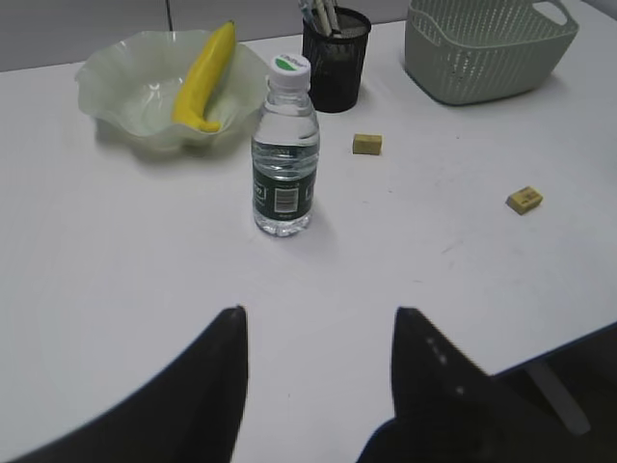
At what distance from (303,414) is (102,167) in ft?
1.095

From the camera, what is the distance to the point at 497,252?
466 millimetres

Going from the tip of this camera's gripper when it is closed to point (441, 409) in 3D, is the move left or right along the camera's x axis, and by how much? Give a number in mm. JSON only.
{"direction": "right", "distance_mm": 20}

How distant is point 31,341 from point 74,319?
0.109ft

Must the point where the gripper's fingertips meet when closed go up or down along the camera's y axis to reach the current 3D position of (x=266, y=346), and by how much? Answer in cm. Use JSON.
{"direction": "down", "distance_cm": 7.2}

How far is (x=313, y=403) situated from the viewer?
35.4cm

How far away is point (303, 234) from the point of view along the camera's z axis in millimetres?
464

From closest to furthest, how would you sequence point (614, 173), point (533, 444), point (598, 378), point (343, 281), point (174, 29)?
point (533, 444)
point (343, 281)
point (614, 173)
point (174, 29)
point (598, 378)

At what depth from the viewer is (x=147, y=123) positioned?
566mm

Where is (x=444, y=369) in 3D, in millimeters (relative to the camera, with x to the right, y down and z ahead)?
(25, 29, 87)

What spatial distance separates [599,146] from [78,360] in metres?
0.615

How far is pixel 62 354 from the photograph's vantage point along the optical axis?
0.366 metres

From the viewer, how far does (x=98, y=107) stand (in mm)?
525

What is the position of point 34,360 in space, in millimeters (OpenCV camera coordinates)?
(-207, 111, 361)

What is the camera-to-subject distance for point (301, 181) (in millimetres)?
410

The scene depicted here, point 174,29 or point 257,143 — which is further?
point 174,29

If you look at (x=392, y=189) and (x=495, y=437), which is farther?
(x=392, y=189)

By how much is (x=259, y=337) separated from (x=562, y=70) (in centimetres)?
61.8

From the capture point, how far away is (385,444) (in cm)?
34.1

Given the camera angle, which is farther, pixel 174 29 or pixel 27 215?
pixel 174 29

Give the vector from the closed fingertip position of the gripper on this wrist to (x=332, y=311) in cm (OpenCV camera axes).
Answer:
(1.7, 4.9, 28.9)

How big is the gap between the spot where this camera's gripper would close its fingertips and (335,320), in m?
0.289

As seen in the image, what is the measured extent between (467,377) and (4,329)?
40.1 centimetres

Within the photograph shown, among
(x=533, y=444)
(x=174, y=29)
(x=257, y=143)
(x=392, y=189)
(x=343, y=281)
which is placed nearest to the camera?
(x=533, y=444)

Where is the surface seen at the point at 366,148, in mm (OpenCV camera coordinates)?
(67, -75, 544)

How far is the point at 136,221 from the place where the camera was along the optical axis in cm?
46.2

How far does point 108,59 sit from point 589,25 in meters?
0.788
